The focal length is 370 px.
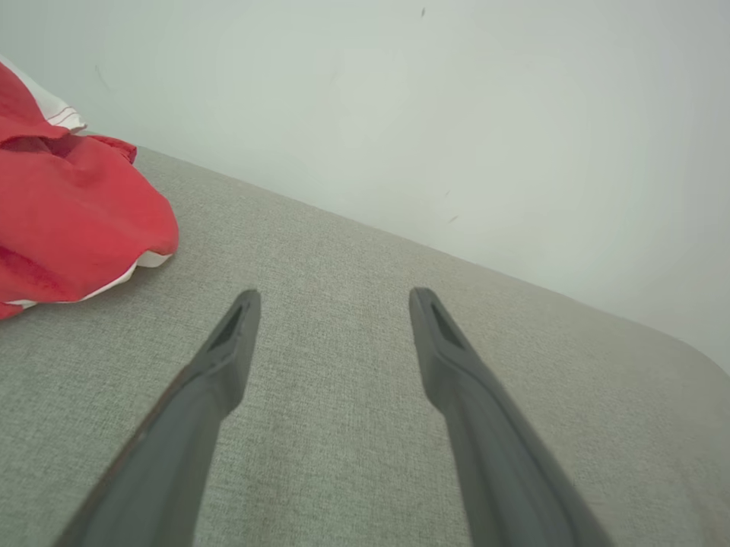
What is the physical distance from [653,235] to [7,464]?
89.4 centimetres

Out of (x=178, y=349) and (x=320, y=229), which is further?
(x=320, y=229)

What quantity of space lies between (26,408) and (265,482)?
4.80 inches

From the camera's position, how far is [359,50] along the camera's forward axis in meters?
0.52

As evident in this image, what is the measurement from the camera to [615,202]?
2.166 ft

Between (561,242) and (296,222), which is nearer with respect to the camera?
(296,222)

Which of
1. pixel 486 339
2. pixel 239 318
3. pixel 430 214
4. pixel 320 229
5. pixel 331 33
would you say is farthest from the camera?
pixel 430 214

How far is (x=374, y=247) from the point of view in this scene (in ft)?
1.36

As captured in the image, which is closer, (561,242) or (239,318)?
(239,318)

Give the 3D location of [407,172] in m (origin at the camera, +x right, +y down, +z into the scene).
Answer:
(0.069, -0.165, 0.614)

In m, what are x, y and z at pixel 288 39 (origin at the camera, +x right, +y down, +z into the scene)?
(-0.107, -0.329, 0.508)

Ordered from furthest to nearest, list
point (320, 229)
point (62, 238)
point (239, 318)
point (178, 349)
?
point (320, 229) → point (178, 349) → point (62, 238) → point (239, 318)

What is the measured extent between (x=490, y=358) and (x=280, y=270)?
198 millimetres

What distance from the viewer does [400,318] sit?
0.32 meters

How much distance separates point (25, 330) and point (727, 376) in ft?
2.78

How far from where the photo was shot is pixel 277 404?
207 millimetres

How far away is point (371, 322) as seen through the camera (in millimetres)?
295

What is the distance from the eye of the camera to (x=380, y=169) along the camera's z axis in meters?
0.61

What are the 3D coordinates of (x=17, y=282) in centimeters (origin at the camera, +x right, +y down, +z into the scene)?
(-18.0, 0.4, 16.7)

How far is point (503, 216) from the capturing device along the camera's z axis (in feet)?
2.17

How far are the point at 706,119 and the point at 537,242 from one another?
0.999 ft

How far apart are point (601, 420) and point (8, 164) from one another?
0.46m

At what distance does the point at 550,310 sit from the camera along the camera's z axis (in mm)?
474
